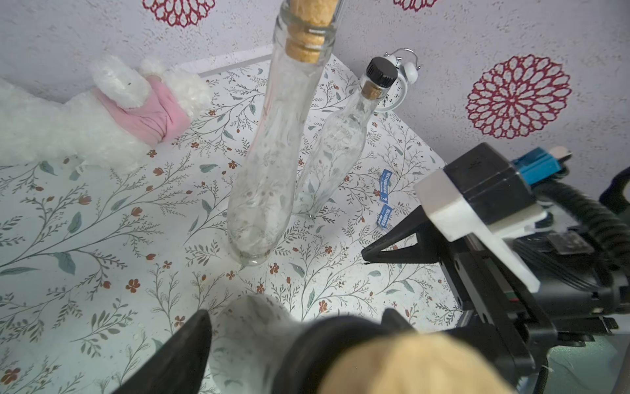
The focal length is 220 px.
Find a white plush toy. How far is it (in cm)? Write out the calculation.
Location: (115, 120)
Opposite edges: (101, 166), (107, 55)
Span in the image = sqrt((107 - 101)^2 + (166 - 55)^2) = 111 px
Real span ≈ 14.5 cm
Depth = focal length * real span / span in the image = 220 * 14.5 / 111 = 28.7 cm
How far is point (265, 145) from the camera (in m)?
0.154
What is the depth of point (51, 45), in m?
0.345
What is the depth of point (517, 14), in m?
0.444
